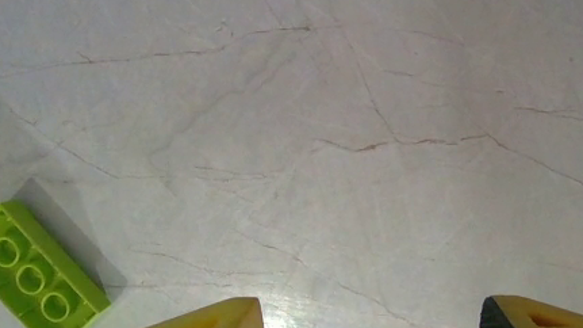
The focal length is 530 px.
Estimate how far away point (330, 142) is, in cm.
21.6
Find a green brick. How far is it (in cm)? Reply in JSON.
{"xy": [14, 255], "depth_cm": 23.1}
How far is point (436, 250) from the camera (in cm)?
21.4
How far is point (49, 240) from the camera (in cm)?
22.8
